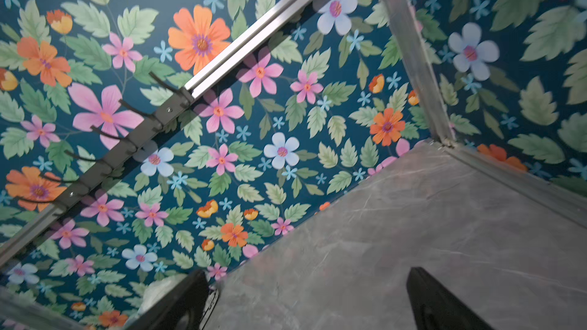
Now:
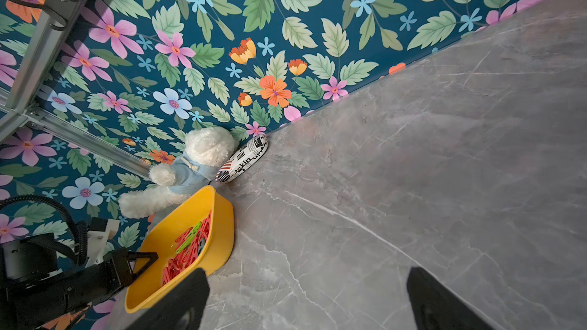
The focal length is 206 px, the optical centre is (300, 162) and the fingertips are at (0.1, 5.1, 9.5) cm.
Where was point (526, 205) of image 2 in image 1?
[399, 309]
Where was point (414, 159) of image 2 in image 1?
[334, 282]
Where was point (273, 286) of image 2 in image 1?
out of view
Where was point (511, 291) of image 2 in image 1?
out of view
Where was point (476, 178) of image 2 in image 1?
[371, 291]
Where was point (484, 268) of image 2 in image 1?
out of view
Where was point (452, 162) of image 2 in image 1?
[357, 280]
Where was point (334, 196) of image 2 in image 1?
out of view
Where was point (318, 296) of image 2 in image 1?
out of view
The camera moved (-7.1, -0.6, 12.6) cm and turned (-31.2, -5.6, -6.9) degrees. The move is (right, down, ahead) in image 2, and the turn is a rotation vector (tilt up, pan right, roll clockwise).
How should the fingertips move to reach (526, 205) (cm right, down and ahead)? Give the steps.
Same point in image 1: (399, 309)
Lens distortion: small
With the camera's turn undone = (399, 309) rotated by (31.2, 5.6, 6.9) degrees = (393, 190)
Parallax in x = 393 − 526 = -133 px
Pixels from centre = 393 − 300 = 93 px
Depth = (focal length × move right − pixels from centre × move ahead) ÷ parallax = (206 × (-7.1) − 93 × 12.6) ÷ (-133) = (-1462.6 − 1171.8) ÷ (-133) = -2634.4 ÷ (-133) = 19.8 cm
Right of the camera = (x − centre x) × depth ÷ focal length = (526 − 300) × 19.8 ÷ 206 = 21.7 cm
Down from the camera = (y − centre y) × depth ÷ focal length = (205 − 162) × 19.8 ÷ 206 = 4.1 cm
From the fingertips = (right, down, depth) − fingertips = (21.7, 4.1, 19.8) − (0.1, 5.1, 9.5) = (21.6, -1.0, 10.3) cm
If I closed now, would that point be between the fingertips? no
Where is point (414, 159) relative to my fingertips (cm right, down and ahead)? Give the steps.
Same point in image 1: (334, 282)
Lens distortion: small
With the camera's turn undone = (334, 282) rotated by (31.2, 5.6, 6.9) degrees = (343, 163)
Parallax in x = 343 − 414 = -71 px
Pixels from centre = 343 − 300 = 43 px
Depth = (focal length × move right − pixels from centre × move ahead) ÷ parallax = (206 × (-7.1) − 43 × 12.6) ÷ (-71) = (-1462.6 − 541.8) ÷ (-71) = -2004.4 ÷ (-71) = 28.2 cm
Right of the camera ≈ 15.5 cm
Down from the camera ≈ -0.3 cm
From the fingertips = (right, down, depth) − fingertips = (15.5, -0.3, 28.2) − (0.1, 5.1, 9.5) = (15.4, -5.4, 18.7) cm
If I closed now, would that point be between the fingertips? no
